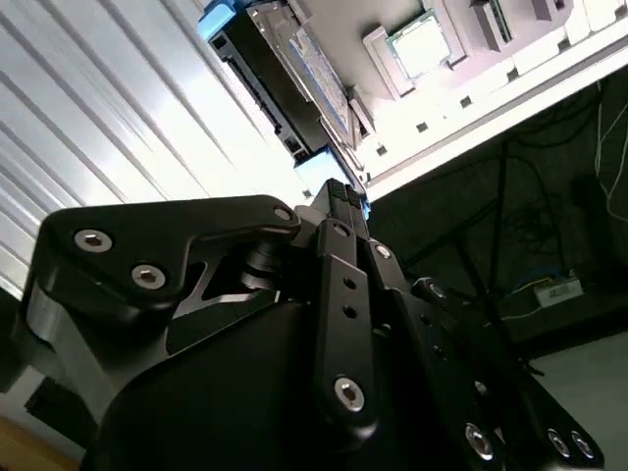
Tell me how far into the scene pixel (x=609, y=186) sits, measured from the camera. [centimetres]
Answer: Around 123.0 centimetres
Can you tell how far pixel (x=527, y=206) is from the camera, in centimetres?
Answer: Around 127.2 centimetres
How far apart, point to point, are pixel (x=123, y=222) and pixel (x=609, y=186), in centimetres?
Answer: Around 152.5 centimetres
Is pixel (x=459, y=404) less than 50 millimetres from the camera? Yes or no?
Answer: No
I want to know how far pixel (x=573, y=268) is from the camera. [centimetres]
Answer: Around 138.4 centimetres
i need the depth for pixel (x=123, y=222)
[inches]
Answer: Around 3.2 inches
